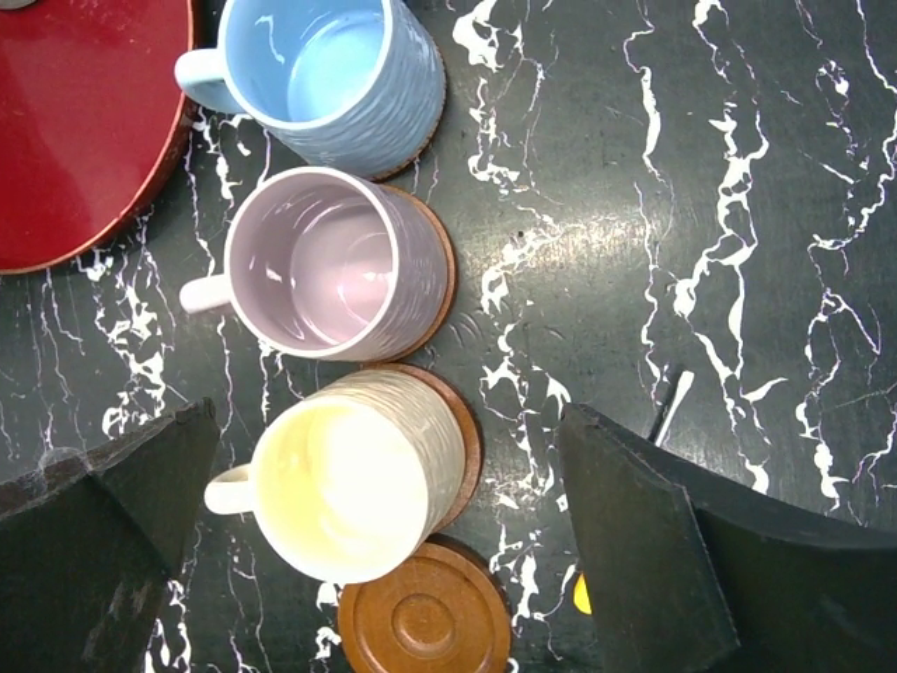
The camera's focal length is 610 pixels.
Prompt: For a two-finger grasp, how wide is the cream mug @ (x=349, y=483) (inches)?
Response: 4.6 inches

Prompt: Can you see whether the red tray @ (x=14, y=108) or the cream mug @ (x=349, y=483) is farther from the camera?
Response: the red tray

